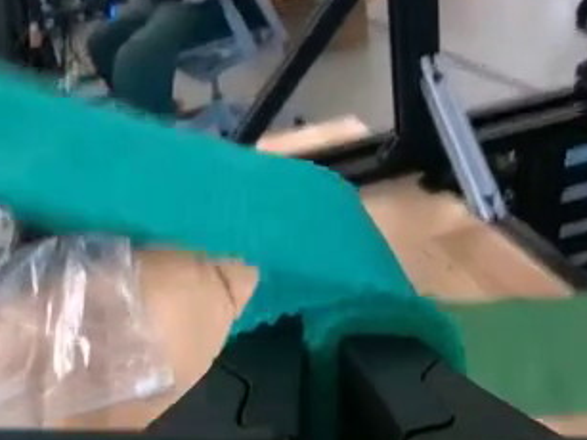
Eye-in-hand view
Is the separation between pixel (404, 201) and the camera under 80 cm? yep
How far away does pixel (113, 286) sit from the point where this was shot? 45.4 cm
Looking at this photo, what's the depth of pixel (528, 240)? 49.1 cm
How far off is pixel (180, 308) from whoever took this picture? 47.0 cm
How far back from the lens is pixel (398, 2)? 52.7 cm
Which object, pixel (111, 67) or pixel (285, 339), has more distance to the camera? pixel (111, 67)
